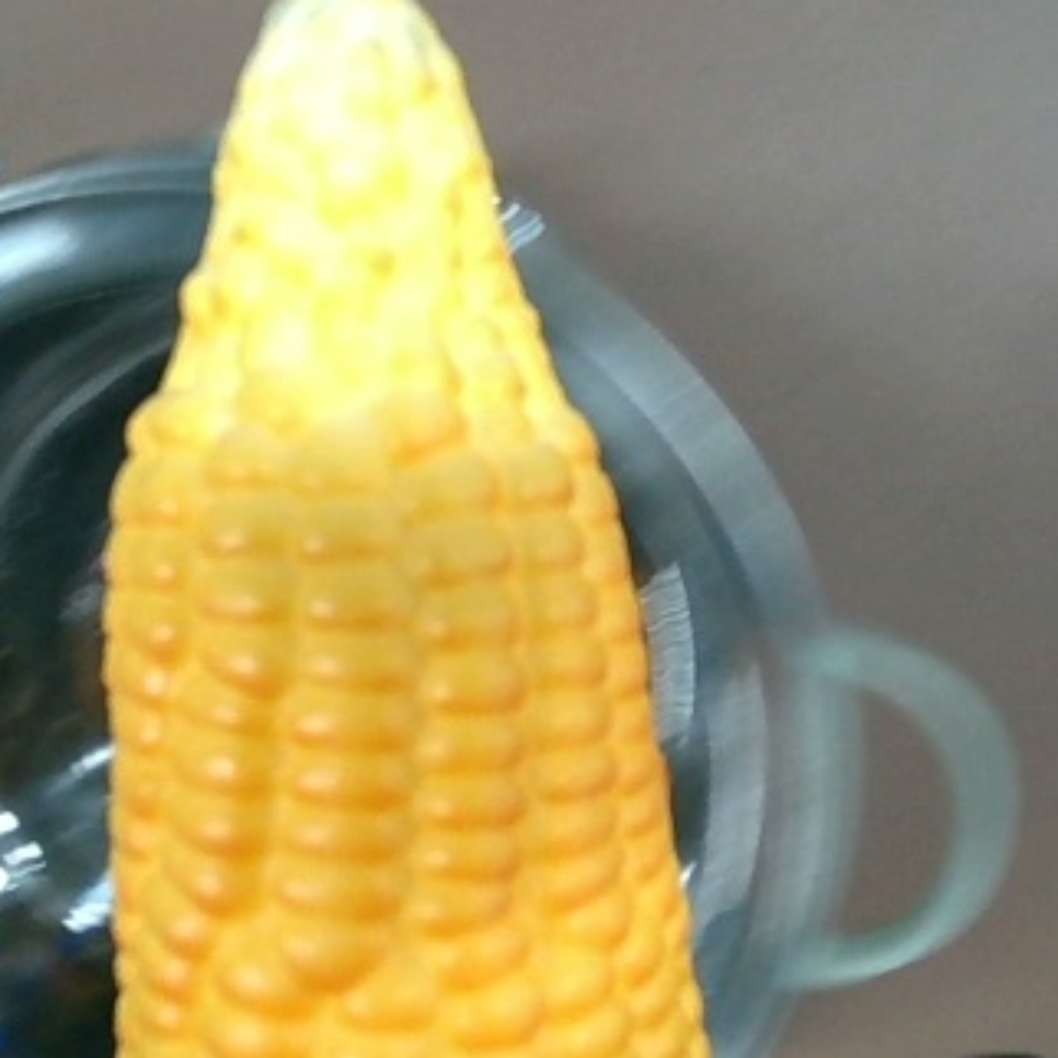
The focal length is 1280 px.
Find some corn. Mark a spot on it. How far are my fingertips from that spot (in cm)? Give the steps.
Where the fingertips would meet: pixel (470, 1006), depth: about 16.4 cm
Corn: pixel (409, 1033), depth: about 9.6 cm
Ahead = object depth - fingertip depth = 9.6 - 16.4 = -6.8 cm
Right of the fingertips: about 0.0 cm
Down from the fingertips: about -2.2 cm
Distance = sqrt(ahead^2 + right^2 + down^2) = sqrt((-6.8)^2 + 0.0^2 + (-2.2)^2) = 7.1 cm
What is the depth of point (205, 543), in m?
0.099
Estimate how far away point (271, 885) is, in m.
0.097
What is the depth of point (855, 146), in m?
0.343
